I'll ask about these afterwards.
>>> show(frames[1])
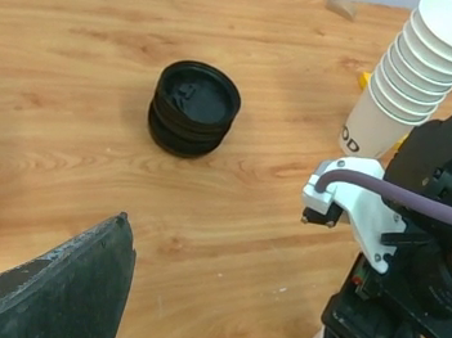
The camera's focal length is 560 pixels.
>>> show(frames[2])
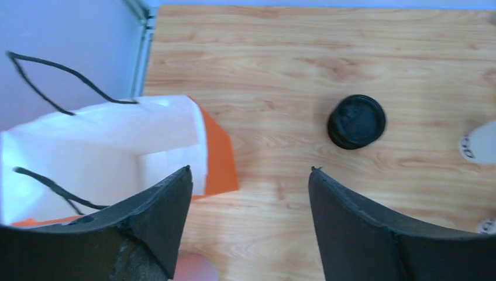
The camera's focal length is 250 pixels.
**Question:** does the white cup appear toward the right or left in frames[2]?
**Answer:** Right.

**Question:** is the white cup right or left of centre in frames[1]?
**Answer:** Right.

